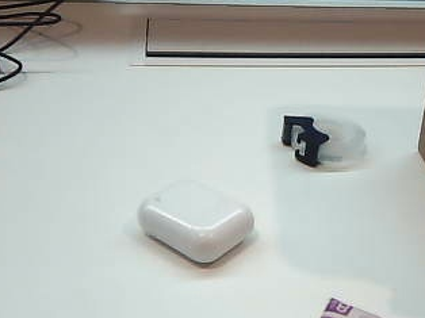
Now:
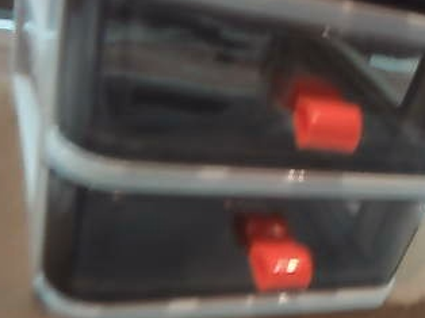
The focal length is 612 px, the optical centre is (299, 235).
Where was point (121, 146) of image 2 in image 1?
out of view
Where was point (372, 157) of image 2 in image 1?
out of view
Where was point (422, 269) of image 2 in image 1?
out of view
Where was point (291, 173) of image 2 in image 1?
out of view
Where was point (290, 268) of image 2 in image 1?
out of view
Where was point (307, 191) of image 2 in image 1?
out of view
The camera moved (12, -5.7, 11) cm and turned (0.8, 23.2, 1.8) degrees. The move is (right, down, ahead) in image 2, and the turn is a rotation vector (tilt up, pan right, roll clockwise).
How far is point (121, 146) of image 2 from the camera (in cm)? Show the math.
Same point in image 1: out of view, so can't triangulate
Depth ≈ 16.7 cm
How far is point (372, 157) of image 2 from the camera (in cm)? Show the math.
Same point in image 1: out of view, so can't triangulate
Depth ≈ 20.3 cm
